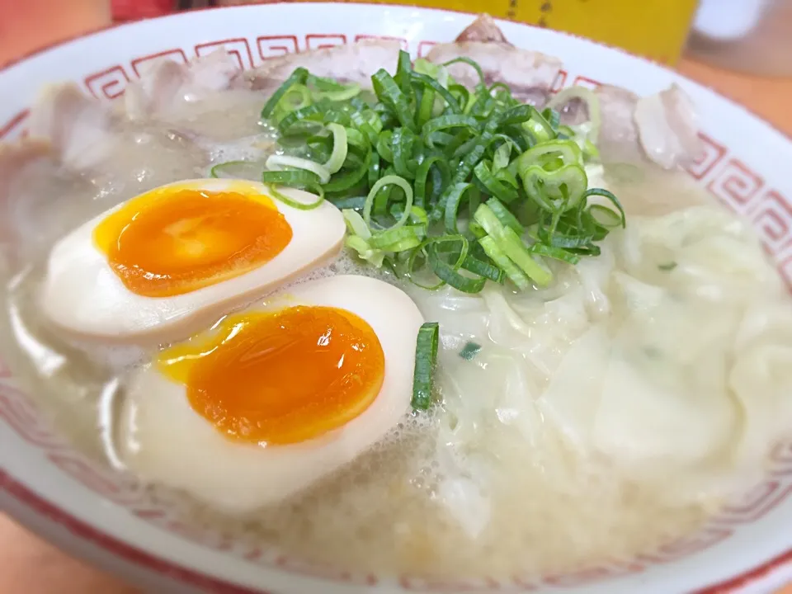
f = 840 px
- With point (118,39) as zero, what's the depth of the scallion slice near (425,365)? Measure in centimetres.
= -6
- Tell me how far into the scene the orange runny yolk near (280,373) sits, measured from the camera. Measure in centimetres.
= 13
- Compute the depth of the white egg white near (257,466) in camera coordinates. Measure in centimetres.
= 13
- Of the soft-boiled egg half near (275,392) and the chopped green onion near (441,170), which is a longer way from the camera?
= chopped green onion
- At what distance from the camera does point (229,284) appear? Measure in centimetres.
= 14
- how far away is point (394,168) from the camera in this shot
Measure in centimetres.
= 17
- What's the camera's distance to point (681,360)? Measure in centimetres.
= 15
